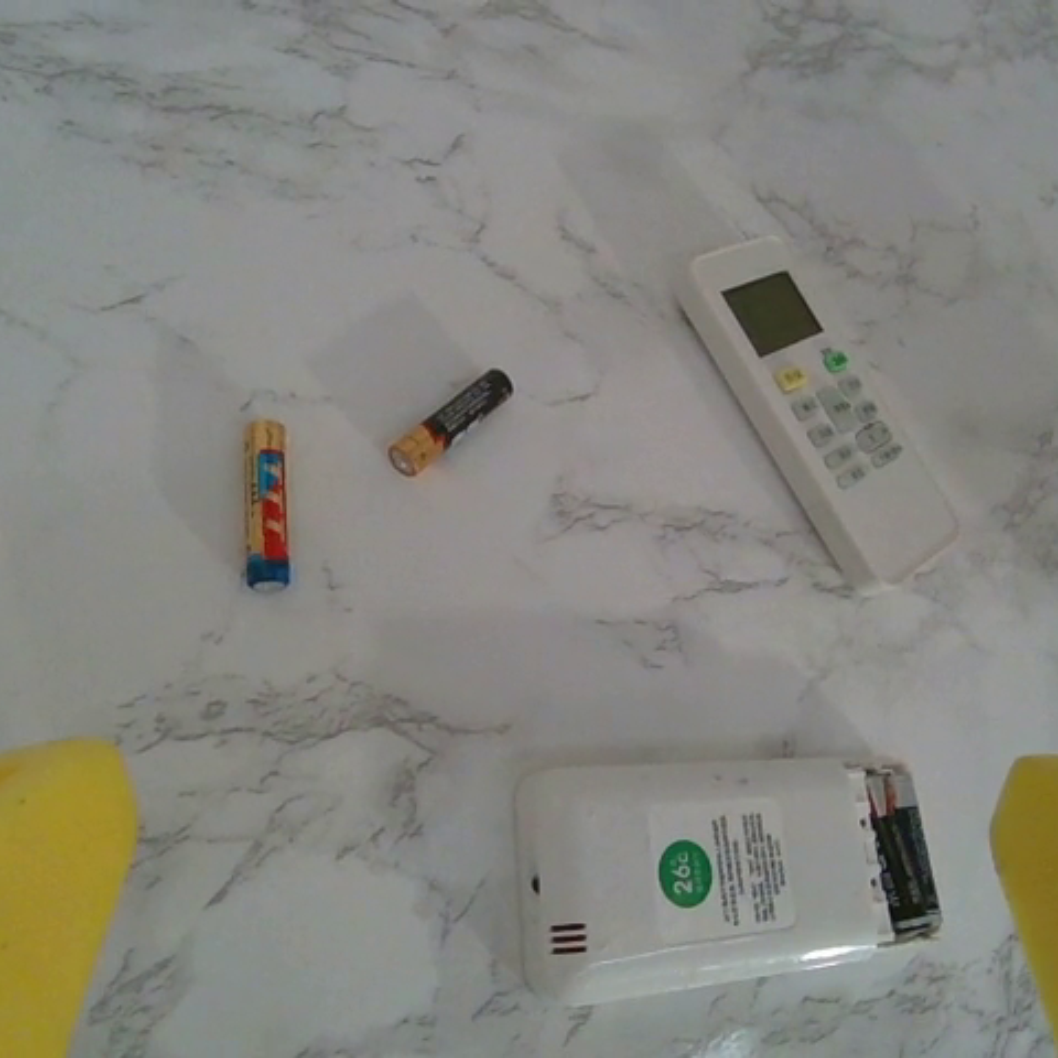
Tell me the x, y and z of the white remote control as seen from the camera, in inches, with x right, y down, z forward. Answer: (3.8, -1.0, 11.5)
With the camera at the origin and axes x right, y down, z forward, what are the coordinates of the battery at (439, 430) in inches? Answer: (-1.3, -1.0, 9.3)
